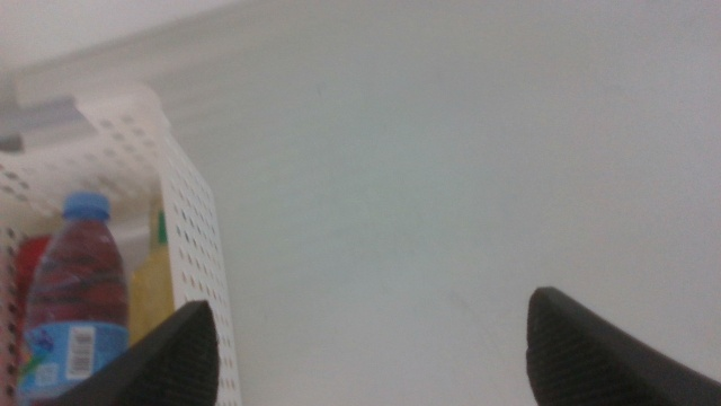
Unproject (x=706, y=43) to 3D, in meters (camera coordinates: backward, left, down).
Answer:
(-0.494, -0.336, -0.154)

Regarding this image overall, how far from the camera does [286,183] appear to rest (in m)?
0.488

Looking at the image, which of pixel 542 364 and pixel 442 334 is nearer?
pixel 542 364

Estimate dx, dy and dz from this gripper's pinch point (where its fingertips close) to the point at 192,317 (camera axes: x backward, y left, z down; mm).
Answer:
(14, 39, -7)

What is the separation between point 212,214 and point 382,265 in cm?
16.0

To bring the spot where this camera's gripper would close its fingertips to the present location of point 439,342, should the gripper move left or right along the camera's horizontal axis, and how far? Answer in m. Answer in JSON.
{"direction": "right", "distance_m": 0.061}

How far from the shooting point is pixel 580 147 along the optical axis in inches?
18.45

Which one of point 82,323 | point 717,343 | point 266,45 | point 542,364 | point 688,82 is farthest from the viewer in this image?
point 266,45

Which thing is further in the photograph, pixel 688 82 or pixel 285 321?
pixel 688 82

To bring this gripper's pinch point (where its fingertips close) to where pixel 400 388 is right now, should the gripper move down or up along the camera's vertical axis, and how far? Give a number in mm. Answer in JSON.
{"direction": "down", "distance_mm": 117}

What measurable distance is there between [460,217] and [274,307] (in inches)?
7.16

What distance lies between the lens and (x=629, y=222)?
1.436 ft

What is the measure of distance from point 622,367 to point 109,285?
1.167 ft

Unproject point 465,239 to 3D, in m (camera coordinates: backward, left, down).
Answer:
(-0.448, -0.093, 0.033)

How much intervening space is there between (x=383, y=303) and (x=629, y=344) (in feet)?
1.151

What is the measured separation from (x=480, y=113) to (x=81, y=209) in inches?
14.00

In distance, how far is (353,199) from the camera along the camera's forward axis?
0.474 metres

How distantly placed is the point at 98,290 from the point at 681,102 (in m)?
0.515

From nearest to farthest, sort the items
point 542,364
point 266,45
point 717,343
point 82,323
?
point 542,364, point 82,323, point 717,343, point 266,45

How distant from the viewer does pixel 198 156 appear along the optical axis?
0.508 m

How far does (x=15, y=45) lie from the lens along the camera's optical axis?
0.513 metres

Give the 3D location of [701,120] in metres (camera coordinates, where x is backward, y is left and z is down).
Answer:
(-0.465, -0.310, -0.075)

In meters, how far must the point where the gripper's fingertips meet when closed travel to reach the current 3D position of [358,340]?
0.317

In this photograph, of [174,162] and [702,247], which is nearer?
[174,162]

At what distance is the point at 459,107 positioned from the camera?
499 millimetres

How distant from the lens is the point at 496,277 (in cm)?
43.2

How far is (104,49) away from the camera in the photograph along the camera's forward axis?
0.554 metres
